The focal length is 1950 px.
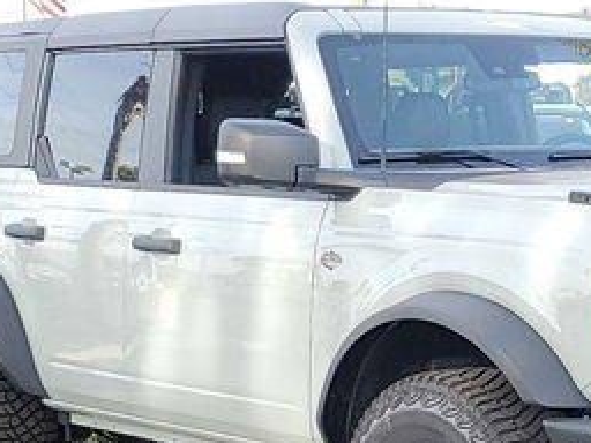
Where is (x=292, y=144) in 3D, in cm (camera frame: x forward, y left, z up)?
(571, 1, 22)

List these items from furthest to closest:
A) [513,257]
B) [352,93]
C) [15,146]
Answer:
[15,146] > [352,93] > [513,257]

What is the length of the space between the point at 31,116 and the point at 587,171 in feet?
7.62

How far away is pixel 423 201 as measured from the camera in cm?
553

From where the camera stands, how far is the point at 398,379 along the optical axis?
5.72m

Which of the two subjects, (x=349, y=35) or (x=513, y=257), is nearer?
(x=513, y=257)

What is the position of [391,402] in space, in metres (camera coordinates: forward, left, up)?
(5.39, -0.26, -0.50)

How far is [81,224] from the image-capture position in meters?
6.87

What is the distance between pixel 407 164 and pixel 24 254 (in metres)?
1.80

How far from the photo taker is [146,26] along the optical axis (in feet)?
22.5

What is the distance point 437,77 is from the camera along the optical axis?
20.7 feet

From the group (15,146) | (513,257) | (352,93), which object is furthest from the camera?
(15,146)

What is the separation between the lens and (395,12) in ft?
21.4

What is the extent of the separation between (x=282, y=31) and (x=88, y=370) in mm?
1427

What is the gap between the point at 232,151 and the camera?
5.74 metres

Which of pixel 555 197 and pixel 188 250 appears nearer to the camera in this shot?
pixel 555 197

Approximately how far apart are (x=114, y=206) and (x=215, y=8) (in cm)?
76

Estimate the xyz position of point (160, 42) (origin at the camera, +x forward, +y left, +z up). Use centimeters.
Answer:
(676, 46, 61)

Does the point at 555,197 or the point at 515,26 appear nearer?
the point at 555,197

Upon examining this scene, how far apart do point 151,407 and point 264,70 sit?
118cm

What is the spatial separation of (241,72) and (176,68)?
23cm

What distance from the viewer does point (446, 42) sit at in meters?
6.41

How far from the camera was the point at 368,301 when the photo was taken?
18.4 feet
